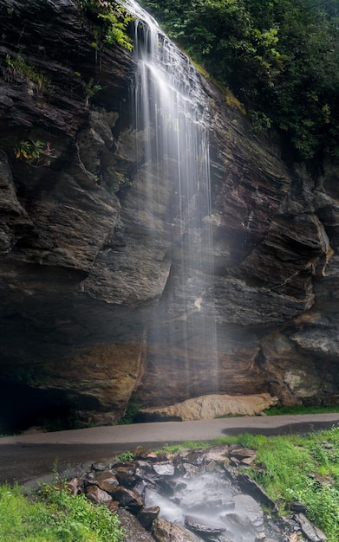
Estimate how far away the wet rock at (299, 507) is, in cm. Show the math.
Edge pixels: (289, 507), (306, 507)
Actual size ≈ 32.2 cm
Size in the image = 306 - 289 = 17 px
Focal length ≈ 400 px
Depth = focal length × actual size / size in the image = 400 × 32.2 / 17 = 757.6 cm
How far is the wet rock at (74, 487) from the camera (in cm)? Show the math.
Edge pixels: (74, 477), (74, 495)
Actual size ≈ 30.0 cm
Size in the image = 495 - 477 = 18 px
Depth = focal length × actual size / size in the image = 400 × 30.0 / 18 = 666.7 cm
